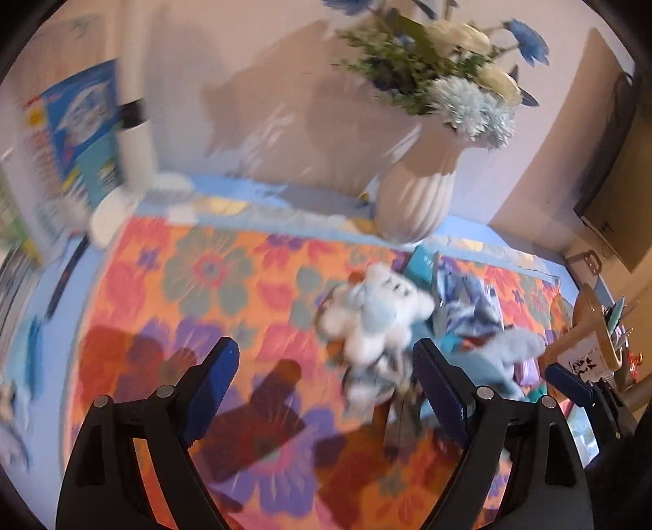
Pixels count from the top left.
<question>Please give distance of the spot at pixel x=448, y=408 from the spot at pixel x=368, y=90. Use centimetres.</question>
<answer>Somewhere around 33.1 cm.</answer>
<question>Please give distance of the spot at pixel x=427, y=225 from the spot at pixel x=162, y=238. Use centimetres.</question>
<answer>Somewhere around 29.9 cm.</answer>
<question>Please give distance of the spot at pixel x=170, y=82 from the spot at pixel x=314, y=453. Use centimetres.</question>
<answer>Somewhere around 43.5 cm.</answer>
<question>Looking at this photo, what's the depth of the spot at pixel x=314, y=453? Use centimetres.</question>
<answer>The spot at pixel x=314, y=453 sits about 14.9 cm away.</answer>
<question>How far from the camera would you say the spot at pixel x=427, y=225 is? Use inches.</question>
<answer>Its depth is about 10.9 in.</answer>
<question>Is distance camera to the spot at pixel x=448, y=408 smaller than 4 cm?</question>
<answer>no</answer>
